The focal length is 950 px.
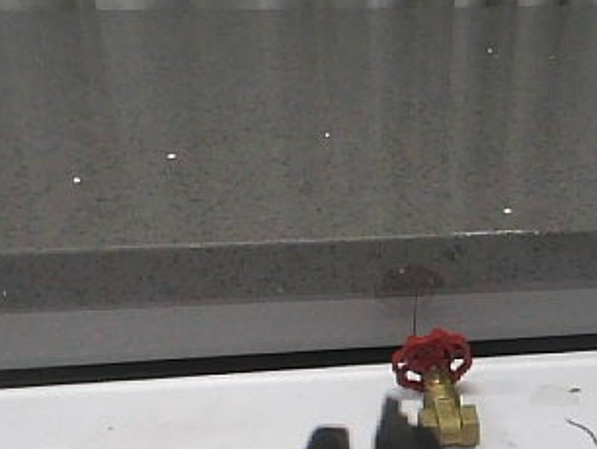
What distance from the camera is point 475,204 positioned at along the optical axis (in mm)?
638

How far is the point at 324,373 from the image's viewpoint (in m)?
0.630

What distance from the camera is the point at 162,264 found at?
0.599 metres

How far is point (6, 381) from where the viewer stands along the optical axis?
63.2 centimetres

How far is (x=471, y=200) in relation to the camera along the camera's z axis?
2.115 ft

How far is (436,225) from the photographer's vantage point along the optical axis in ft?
2.005

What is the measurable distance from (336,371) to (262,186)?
14.1 centimetres

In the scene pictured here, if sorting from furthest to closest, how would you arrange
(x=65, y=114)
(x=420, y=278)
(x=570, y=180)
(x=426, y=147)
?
(x=65, y=114)
(x=426, y=147)
(x=570, y=180)
(x=420, y=278)

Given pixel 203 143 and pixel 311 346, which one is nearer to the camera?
pixel 311 346

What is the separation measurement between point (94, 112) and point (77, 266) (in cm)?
26.5

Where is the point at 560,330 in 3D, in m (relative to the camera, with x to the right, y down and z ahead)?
(0.179, 0.073, 0.640)

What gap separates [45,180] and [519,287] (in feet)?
1.109

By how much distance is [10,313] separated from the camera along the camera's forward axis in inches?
24.02

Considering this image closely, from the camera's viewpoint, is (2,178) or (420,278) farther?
(2,178)

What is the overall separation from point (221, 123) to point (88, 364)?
248 mm

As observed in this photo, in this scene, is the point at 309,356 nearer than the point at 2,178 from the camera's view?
Yes

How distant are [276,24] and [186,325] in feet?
1.857

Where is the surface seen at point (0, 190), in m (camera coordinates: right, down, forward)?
(-0.202, -0.022, 0.677)

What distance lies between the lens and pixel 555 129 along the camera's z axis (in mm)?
770

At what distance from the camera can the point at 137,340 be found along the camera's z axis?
2.049ft

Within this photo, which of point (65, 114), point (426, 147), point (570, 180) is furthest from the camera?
point (65, 114)

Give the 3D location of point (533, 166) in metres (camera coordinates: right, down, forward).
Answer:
(0.173, -0.043, 0.697)

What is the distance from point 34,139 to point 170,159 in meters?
0.117
